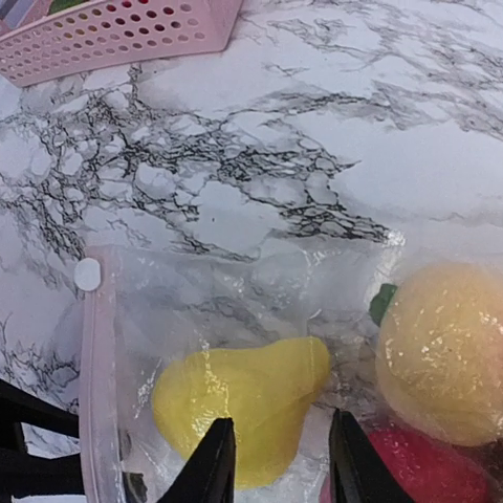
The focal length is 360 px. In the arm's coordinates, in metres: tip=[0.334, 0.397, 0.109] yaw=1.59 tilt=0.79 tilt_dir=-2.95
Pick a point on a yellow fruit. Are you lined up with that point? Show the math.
Yellow fruit: pixel (266, 387)
Where the gripper would land if it went straight down: (300, 407)
Error right in the picture ~ -0.013 m
Error up in the picture ~ 0.009 m
Picture right, in the arm's axes = (cos(yaw), sin(yaw)) = (cos(1.59), sin(1.59)) = (-0.019, 1.000)
Picture up, in the arm's axes = (-sin(yaw), cos(yaw)) = (-1.000, -0.019)
Move = error right * picture right + error up * picture up = -0.013 * (-0.019, 1.000) + 0.009 * (-1.000, -0.019) = (-0.009, -0.013) m
New position = tip + move = (0.334, 0.397) + (-0.009, -0.013) = (0.325, 0.384) m
Length of the move = sqrt((-0.009)**2 + (-0.013)**2) = 0.016 m
Lined up (within 0.02 m)? 0.016 < 0.02, so yes
